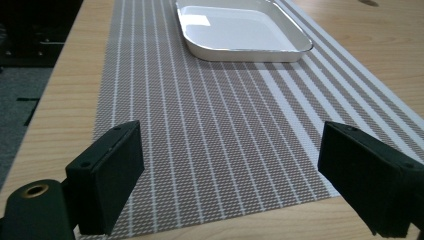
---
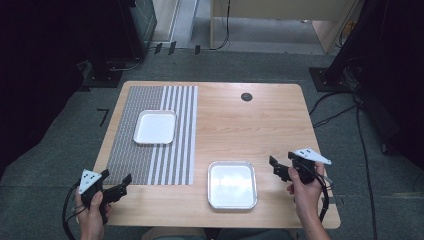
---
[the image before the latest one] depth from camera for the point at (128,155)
around 7.9 centimeters
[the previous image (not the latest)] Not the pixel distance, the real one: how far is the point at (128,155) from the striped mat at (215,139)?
around 9.0 centimeters
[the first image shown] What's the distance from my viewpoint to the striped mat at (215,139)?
around 16.3 centimeters
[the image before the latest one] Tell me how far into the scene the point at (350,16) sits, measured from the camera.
around 39.3 centimeters
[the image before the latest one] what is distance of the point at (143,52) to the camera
around 22.2 centimeters
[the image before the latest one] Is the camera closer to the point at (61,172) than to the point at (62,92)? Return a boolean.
true
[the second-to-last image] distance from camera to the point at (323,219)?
around 13.5 centimeters
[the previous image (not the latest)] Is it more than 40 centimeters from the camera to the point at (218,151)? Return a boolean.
false
